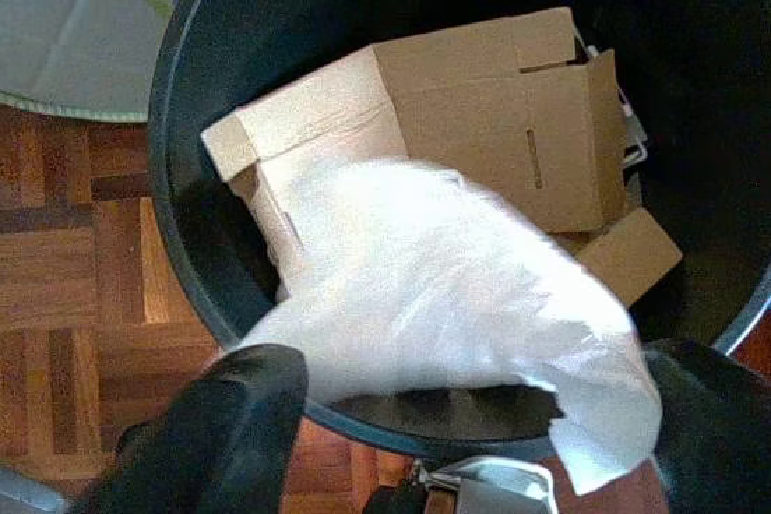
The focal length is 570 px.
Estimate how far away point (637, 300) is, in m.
0.342
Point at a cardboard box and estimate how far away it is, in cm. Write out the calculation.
Location: (495, 101)
Edge pixels: (219, 173), (620, 112)
Size in pixels = √((620 − 219)² + (173 − 112)²) = 406 px
Real size ≈ 24.1 cm
Distance = focal length × real size / size in pixels = 570 × 24.1 / 406 = 33.8 cm
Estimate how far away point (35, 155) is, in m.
0.592
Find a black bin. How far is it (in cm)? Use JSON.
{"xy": [715, 80], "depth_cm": 29.6}
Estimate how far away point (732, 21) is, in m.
0.270
